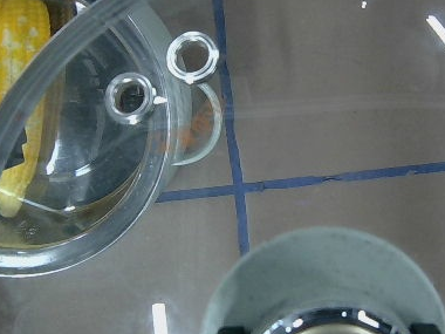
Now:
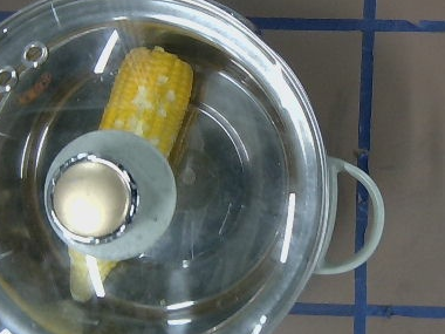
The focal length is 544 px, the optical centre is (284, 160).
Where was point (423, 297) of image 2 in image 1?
[288, 170]
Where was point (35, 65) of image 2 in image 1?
out of view
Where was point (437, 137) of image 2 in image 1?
[283, 35]
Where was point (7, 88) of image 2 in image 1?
out of view
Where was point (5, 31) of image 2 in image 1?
out of view
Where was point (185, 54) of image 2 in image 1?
out of view
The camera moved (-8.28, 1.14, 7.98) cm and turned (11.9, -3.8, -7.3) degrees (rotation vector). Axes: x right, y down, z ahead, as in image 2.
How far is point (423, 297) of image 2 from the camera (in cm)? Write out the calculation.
Match in image 1: (288, 170)
Lens distortion: small
Without the rotation = (288, 170) rotated by (-11.9, 3.8, 7.3) degrees = (316, 288)
Disparity in x = 316 − 423 = -107 px
Pixels from centre = 316 − 284 = 32 px
Depth = (focal length × move right − pixels from centre × move ahead) / disparity = (544 × (-8.28) − 32 × 7.98) / (-107) = (-4504.32 − 255.36) / (-107) = -4759.68 / (-107) = 44.5 cm
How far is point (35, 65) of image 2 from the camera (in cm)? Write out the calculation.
Match in image 1: out of view, so can't triangulate
Depth ≈ 33.2 cm
